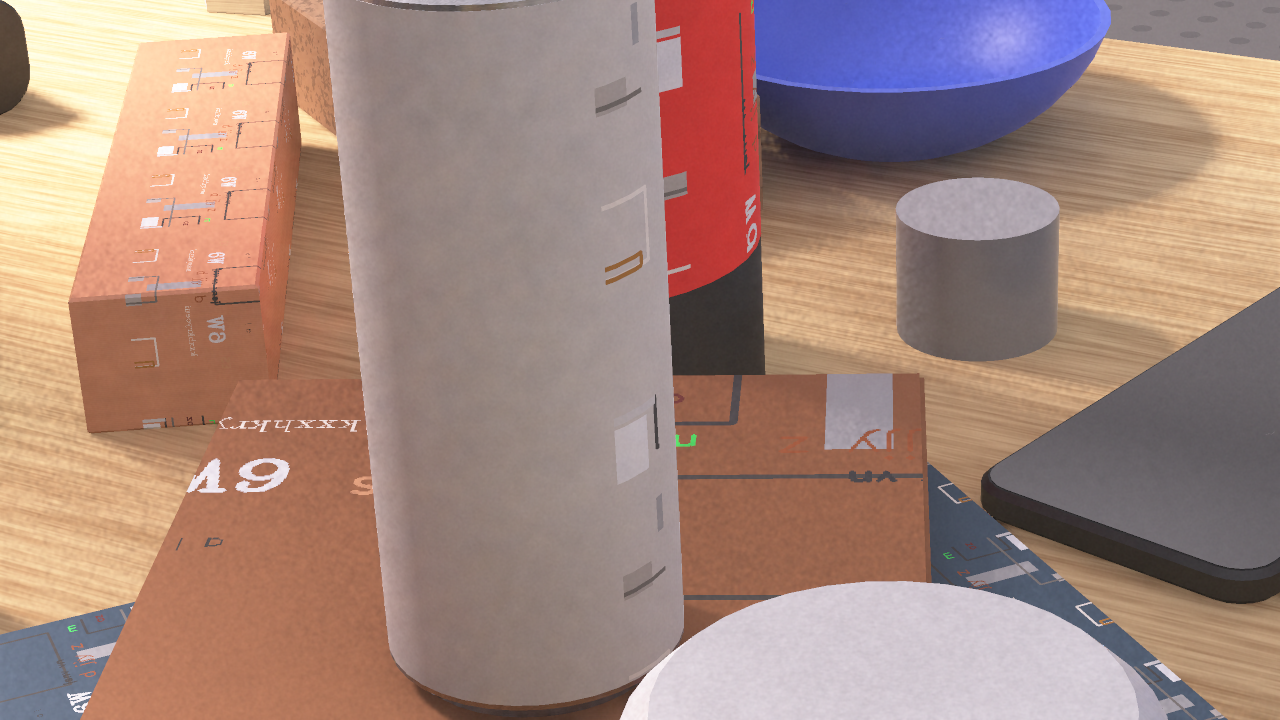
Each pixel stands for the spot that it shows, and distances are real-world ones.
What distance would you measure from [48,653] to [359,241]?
13.5 centimetres

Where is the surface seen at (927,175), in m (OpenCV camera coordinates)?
(0.083, -0.053, 0.802)

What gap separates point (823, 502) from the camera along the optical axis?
1.781ft

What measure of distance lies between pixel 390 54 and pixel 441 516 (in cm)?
8.1

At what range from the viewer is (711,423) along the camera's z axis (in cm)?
57.6

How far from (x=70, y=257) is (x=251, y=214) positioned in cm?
9.7

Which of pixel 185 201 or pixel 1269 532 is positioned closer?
pixel 1269 532

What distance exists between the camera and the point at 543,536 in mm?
459

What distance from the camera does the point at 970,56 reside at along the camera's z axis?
34.01 inches

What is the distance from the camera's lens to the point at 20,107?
89.2 cm

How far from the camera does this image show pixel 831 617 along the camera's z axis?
1.140 feet

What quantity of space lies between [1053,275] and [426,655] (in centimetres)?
26.7

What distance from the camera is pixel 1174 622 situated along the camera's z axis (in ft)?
1.88

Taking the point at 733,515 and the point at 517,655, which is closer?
the point at 517,655

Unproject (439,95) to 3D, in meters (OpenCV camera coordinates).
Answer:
(-0.031, -0.041, 0.426)

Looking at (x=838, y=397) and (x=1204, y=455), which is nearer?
(x=838, y=397)

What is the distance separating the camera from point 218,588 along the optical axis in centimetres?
52.4

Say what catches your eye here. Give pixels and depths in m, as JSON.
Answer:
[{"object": "box", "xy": [189, 234], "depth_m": 0.694}, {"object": "cylinder", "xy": [977, 268], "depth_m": 0.679}]
